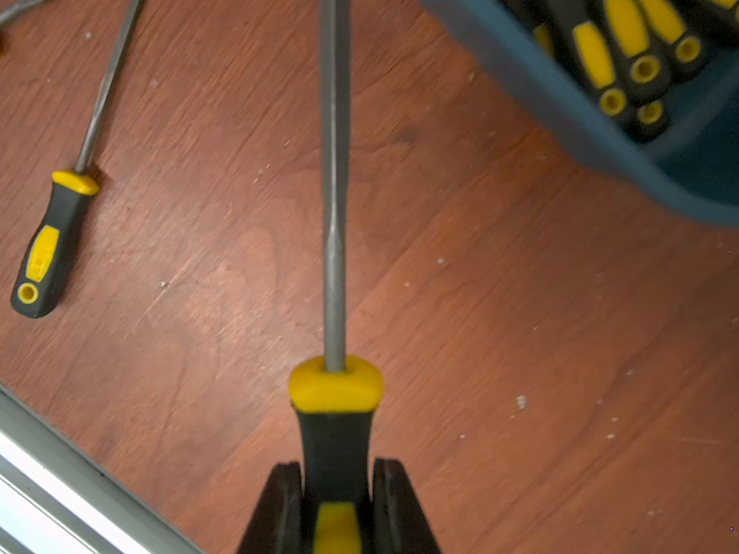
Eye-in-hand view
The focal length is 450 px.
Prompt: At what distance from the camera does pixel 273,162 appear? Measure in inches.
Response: 7.4 inches

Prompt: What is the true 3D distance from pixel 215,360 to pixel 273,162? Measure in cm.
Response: 8.9 centimeters

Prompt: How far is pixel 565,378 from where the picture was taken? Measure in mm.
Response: 223 millimeters

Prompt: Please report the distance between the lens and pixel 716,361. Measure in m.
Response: 0.227 meters

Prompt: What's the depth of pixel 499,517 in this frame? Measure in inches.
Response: 9.4 inches

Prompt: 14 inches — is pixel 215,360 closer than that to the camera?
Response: Yes

